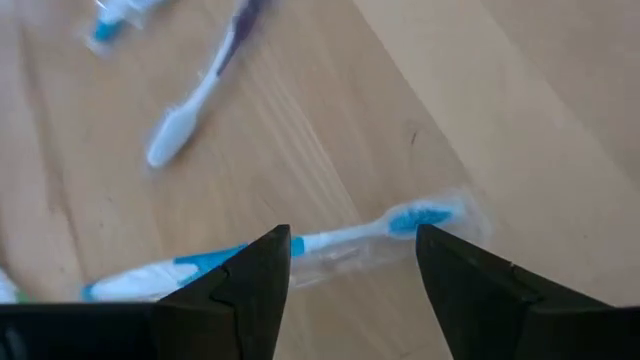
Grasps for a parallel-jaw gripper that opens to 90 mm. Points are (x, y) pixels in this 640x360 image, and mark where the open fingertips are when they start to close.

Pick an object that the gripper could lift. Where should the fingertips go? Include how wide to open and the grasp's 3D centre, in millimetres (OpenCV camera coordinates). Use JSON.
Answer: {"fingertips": [[177, 82], [233, 118]], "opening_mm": 43, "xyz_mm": [-62, -43, 168]}

